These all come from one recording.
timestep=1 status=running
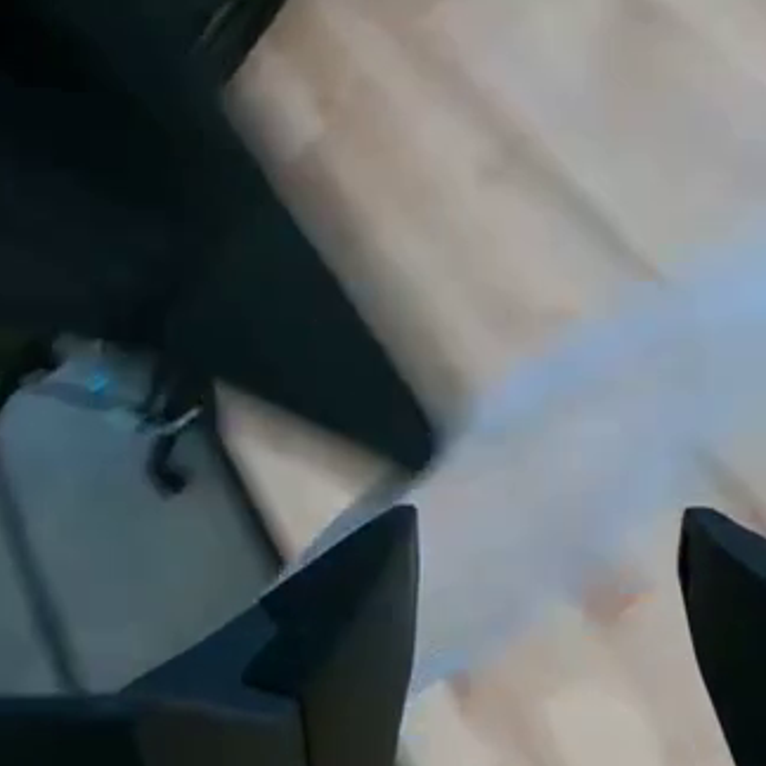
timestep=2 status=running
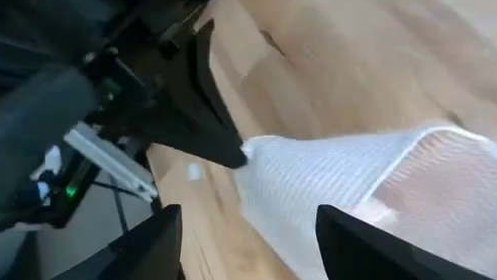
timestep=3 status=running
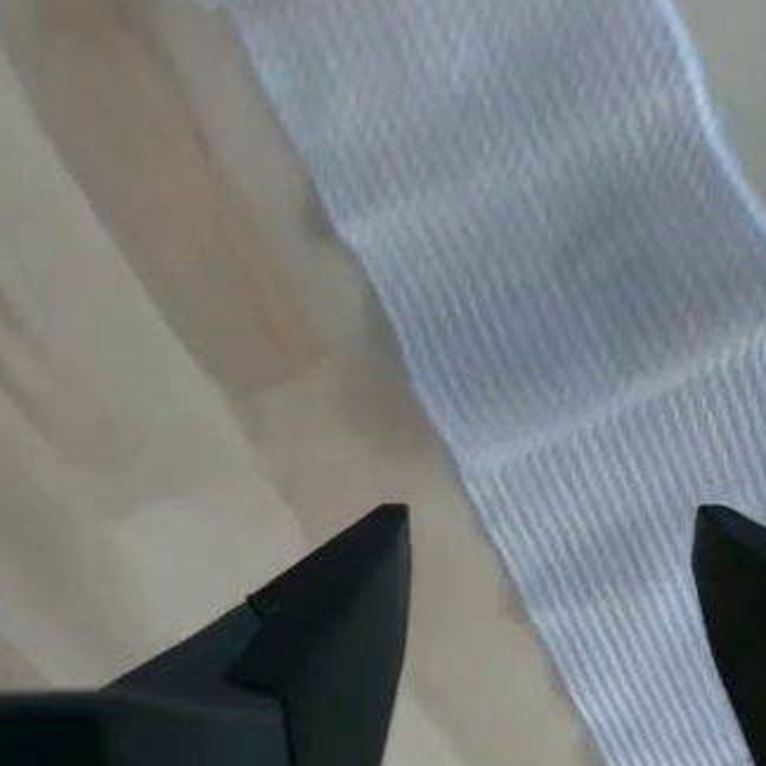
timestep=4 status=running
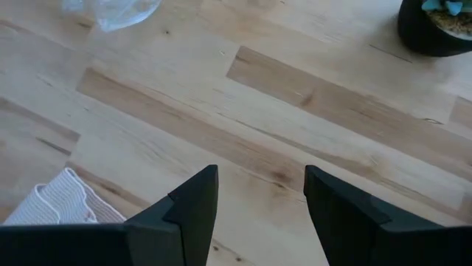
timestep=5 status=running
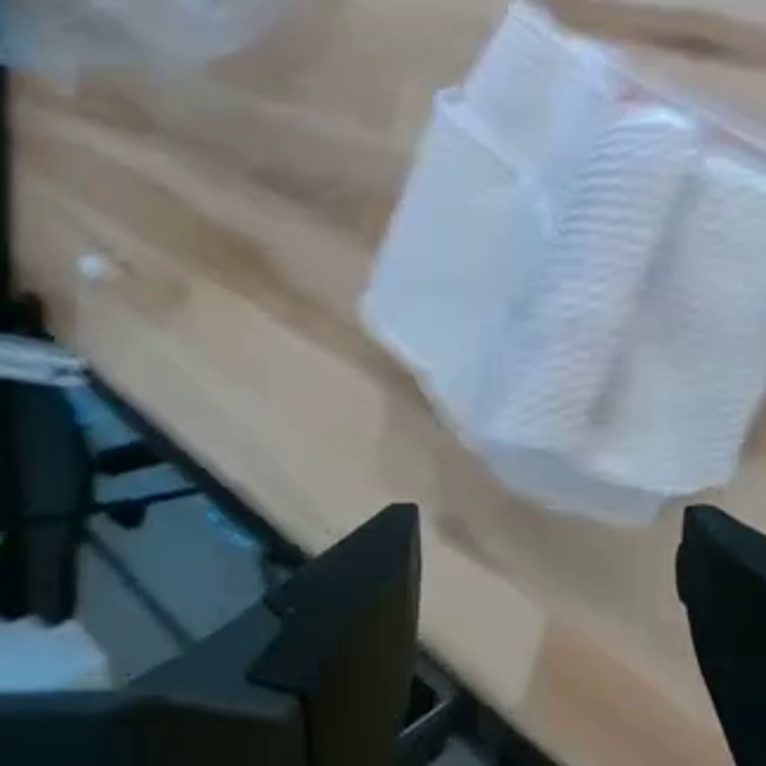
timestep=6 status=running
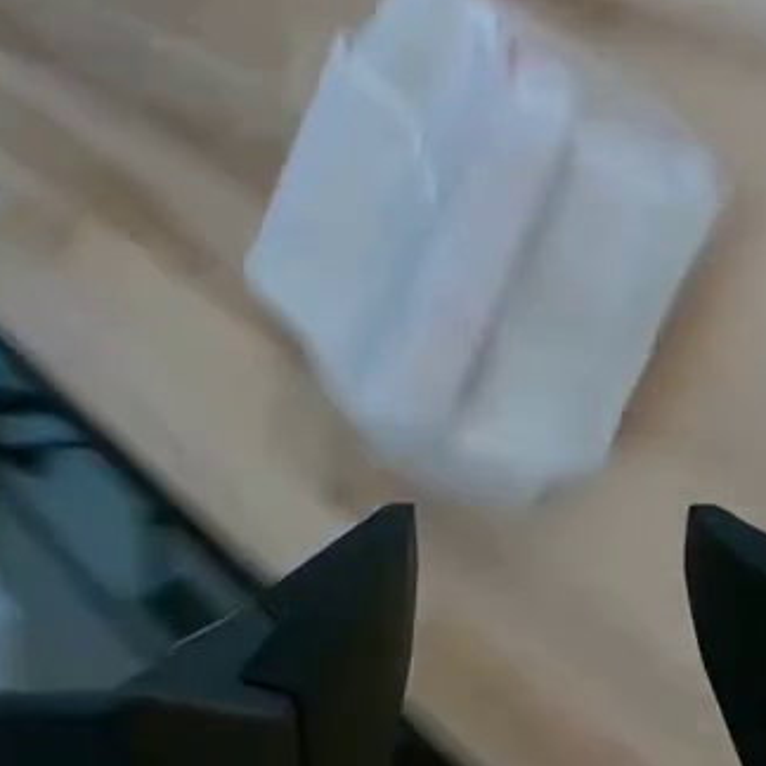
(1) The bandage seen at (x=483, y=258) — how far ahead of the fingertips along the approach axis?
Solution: approximately 7.2 centimetres
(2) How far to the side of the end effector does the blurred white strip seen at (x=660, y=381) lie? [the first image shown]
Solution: right by 7.3 centimetres
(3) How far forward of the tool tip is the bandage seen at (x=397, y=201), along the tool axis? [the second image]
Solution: approximately 6.1 centimetres
